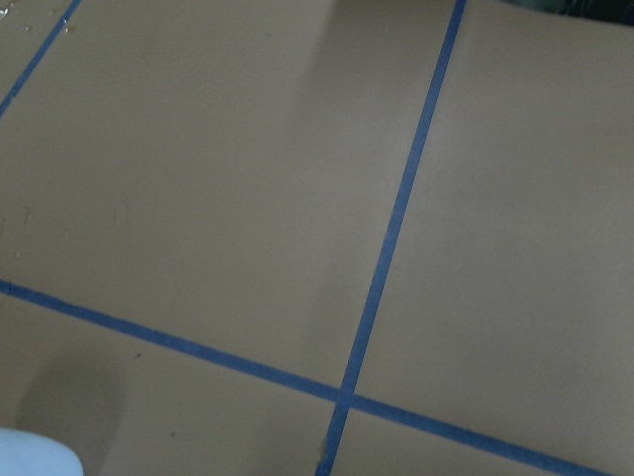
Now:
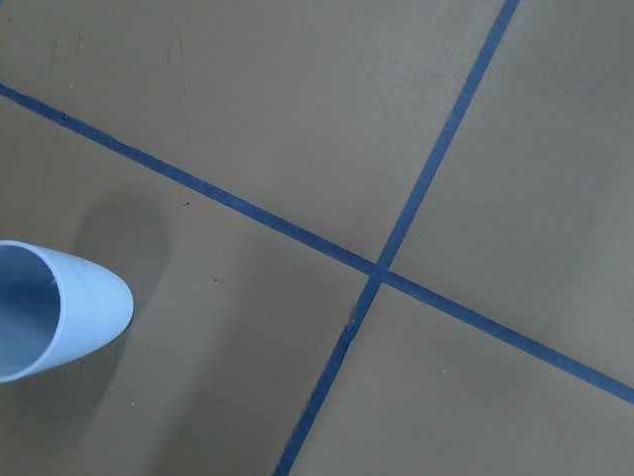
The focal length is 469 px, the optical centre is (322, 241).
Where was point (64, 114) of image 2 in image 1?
[10, 283]
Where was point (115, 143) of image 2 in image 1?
[62, 305]
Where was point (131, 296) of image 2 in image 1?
[81, 469]
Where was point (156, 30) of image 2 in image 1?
[102, 194]
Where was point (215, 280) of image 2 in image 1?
[172, 435]
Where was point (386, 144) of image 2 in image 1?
[332, 266]
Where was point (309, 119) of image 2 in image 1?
[255, 253]
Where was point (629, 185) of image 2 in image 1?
[568, 270]
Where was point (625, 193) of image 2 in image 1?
[566, 278]
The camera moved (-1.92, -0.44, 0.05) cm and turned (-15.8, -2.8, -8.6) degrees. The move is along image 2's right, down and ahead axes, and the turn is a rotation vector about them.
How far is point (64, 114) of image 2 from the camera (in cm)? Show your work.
Match in image 1: (10, 283)
Lens distortion: small
With the camera's turn undone = (10, 283) rotated by (15.8, 2.8, 8.6) degrees = (41, 108)
Disparity in x = 41 - 64 = -23 px
Pixels from centre = 41 - 322 = -281 px
Depth = (focal length × move right - pixels from centre × move ahead) / disparity = (469 × (-1.92) - (-281) × 0.05) / (-23) = (-900.48 - (-14.05)) / (-23) = -886.43 / (-23) = 38.5 cm
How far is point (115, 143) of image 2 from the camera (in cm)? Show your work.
Match in image 1: (62, 305)
Lens distortion: small
With the camera's turn undone = (62, 305) rotated by (15.8, 2.8, 8.6) degrees = (92, 138)
Disparity in x = 92 - 115 = -23 px
Pixels from centre = 92 - 322 = -230 px
Depth = (focal length × move right - pixels from centre × move ahead) / disparity = (469 × (-1.92) - (-230) × 0.05) / (-23) = (-900.48 - (-11.5)) / (-23) = -888.98 / (-23) = 38.7 cm
